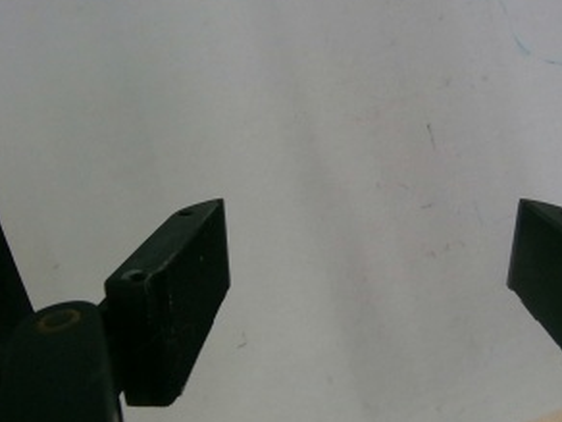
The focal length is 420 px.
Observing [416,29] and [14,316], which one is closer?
[416,29]

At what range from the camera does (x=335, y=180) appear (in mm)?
231

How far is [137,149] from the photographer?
0.236m

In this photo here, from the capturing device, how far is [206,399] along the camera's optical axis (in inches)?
9.54

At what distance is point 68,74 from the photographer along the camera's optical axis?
0.770ft

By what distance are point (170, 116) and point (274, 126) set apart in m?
0.056

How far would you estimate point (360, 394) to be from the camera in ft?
0.780

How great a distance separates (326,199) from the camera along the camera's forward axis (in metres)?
0.232

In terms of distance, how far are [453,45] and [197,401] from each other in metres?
0.246

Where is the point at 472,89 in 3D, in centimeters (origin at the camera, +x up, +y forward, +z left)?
(6.9, 22.4, -10.8)

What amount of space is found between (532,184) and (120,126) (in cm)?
23.3

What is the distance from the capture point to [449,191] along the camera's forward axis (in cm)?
22.8

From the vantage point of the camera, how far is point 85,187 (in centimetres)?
23.8

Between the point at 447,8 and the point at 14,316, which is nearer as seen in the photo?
the point at 447,8

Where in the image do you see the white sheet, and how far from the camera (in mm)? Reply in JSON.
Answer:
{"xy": [357, 116], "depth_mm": 228}

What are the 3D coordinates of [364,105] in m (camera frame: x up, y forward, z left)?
(0.059, 0.228, -0.047)

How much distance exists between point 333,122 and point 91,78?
13.2 centimetres
